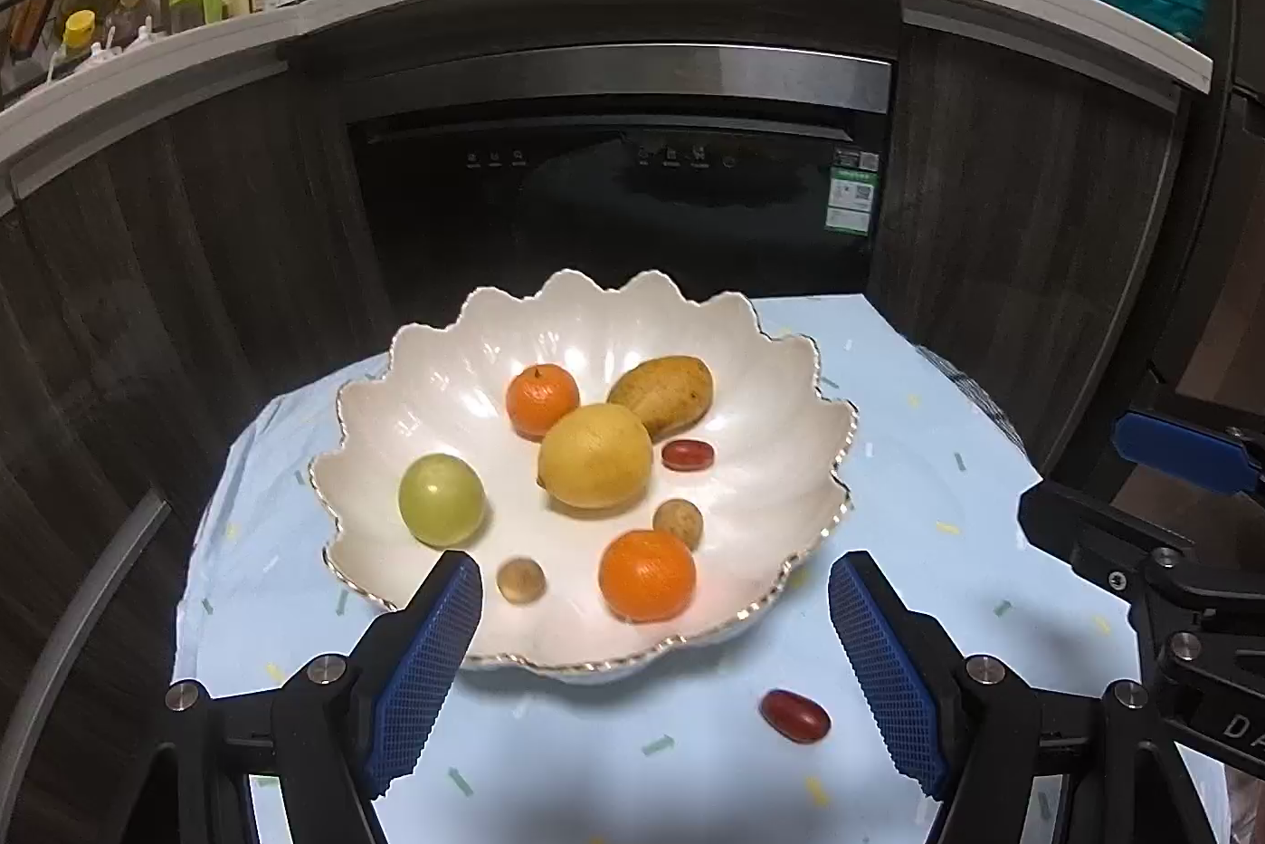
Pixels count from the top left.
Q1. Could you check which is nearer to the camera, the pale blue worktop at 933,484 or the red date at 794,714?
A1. the red date

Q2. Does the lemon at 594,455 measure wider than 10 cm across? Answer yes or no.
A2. no

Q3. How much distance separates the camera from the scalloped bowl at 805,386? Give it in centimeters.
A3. about 31.1 cm

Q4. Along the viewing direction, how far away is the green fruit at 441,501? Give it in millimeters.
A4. about 263 mm

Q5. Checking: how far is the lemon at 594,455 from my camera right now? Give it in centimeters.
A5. about 27.8 cm

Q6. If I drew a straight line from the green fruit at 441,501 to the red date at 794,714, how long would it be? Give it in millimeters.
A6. about 196 mm

